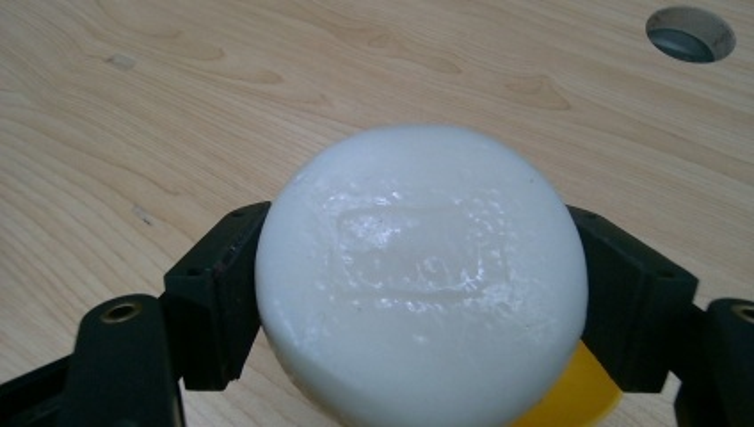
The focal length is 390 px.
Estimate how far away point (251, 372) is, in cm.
17.2
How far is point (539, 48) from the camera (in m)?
0.244
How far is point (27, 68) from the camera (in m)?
0.266
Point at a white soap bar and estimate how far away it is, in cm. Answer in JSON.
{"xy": [422, 271], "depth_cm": 7.0}
